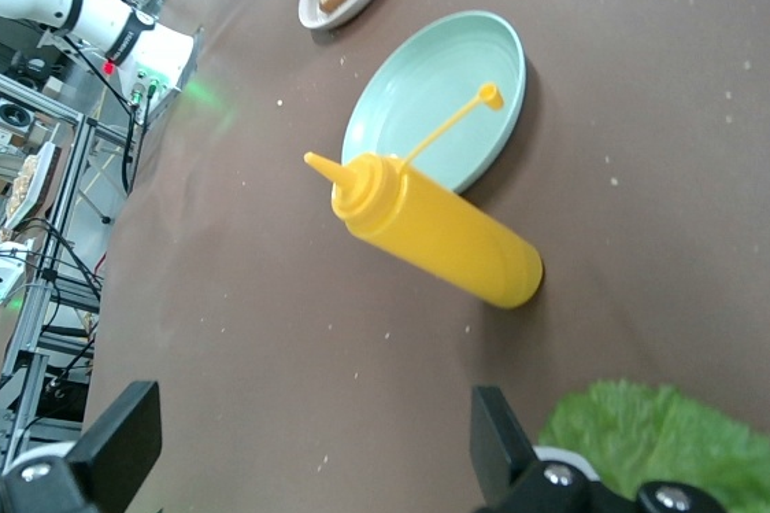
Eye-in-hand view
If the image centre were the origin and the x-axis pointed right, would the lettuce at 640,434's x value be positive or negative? Positive
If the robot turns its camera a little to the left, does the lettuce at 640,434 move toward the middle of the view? No
